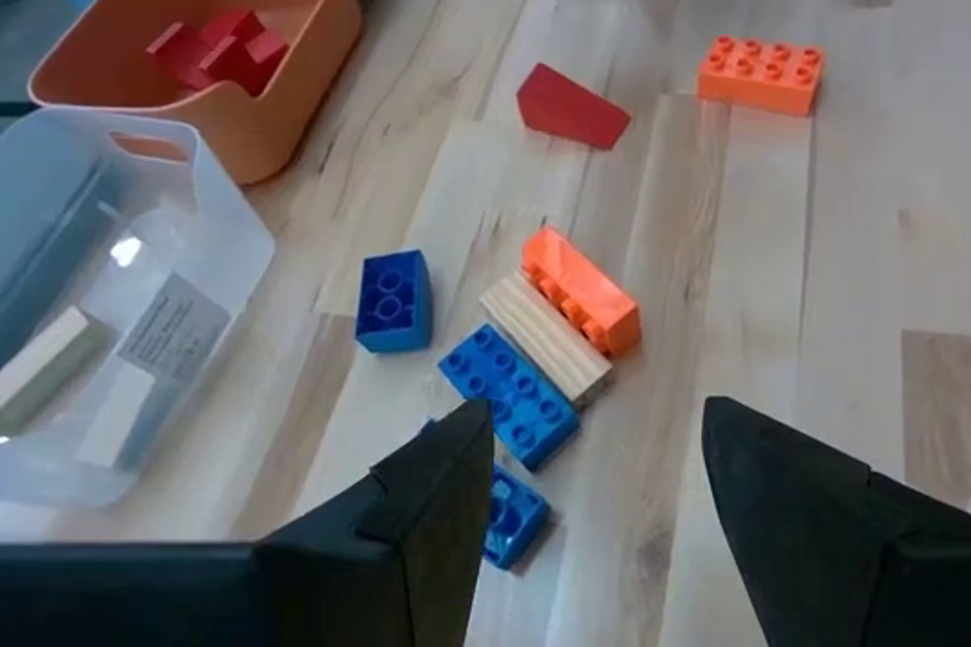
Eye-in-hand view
### is the red block seen at (567,112) thinner than 6.1 cm across
Options: No | Yes
Yes

### Teleop here, how wide is the orange studded block seen at (563,274) so I can set the jaws? A rough figure will do.
3 cm

### What is the depth value of the blue block seen at (490,374)?
Options: 47 cm | 28 cm
28 cm

